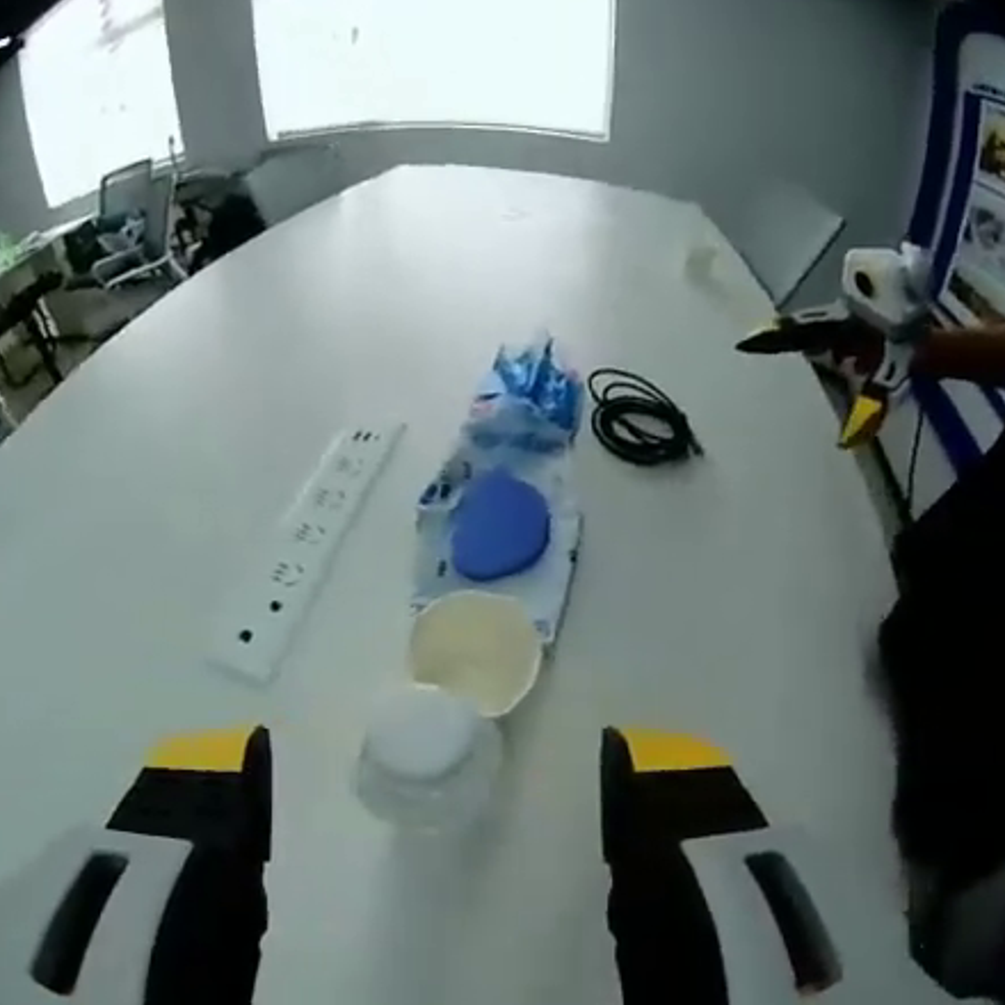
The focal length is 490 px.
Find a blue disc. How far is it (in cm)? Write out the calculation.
Pixel: (496, 531)
Edges: (451, 524), (549, 524)
Size in the image = 549 − 451 = 98 px
True size ≈ 7.9 cm
Depth = focal length × true size / size in the image = 490 × 7.9 / 98 = 39.5 cm
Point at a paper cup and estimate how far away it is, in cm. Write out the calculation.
Pixel: (476, 652)
Edges: (409, 638), (539, 664)
Size in the image = √((539 − 409)² + (664 − 638)²) = 133 px
True size ≈ 7.2 cm
Depth = focal length × true size / size in the image = 490 × 7.2 / 133 = 26.5 cm
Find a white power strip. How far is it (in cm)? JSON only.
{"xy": [307, 549], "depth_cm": 40.2}
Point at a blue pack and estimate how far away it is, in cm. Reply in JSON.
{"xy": [528, 391], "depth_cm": 46.3}
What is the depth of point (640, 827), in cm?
6.8
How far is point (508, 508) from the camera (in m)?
0.400
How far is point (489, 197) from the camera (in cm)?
109.1
